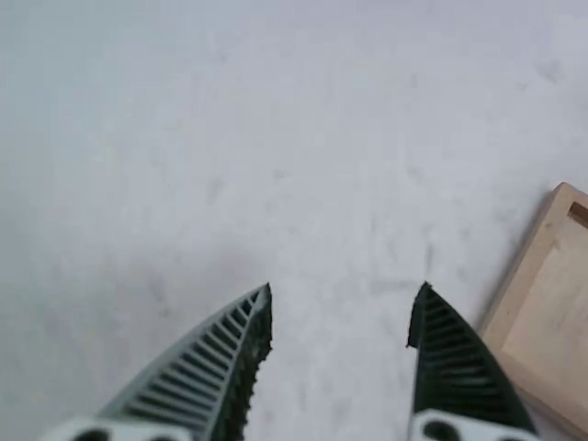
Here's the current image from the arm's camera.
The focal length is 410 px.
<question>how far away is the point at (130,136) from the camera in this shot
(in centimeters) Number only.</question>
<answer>21</answer>
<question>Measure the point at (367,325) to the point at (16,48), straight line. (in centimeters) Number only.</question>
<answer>23</answer>
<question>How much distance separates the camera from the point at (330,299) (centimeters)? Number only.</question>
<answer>18</answer>
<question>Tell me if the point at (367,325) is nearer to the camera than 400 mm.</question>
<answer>yes</answer>
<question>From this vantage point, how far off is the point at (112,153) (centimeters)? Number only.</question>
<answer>20</answer>
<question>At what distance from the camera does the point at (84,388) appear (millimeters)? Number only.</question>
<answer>162</answer>
